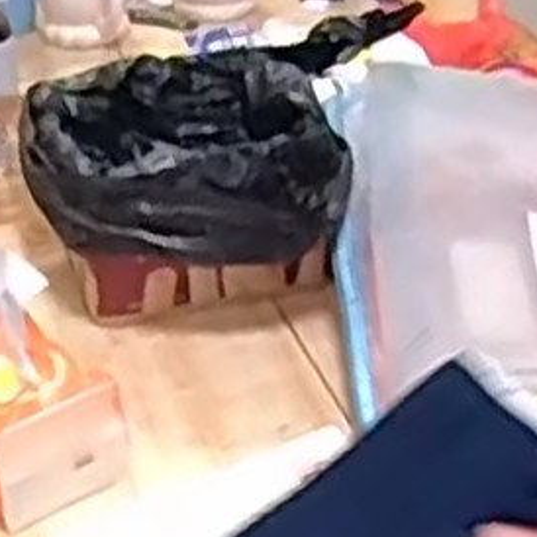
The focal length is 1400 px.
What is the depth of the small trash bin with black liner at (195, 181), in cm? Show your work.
Edges: (27, 90), (421, 12)
True size ≈ 30.5 cm
Apparent size = √((421 - 27)² + (90 - 12)²) = 402 px
Distance = focal length · true size / apparent size = 1400 · 30.5 / 402 = 106.2 cm
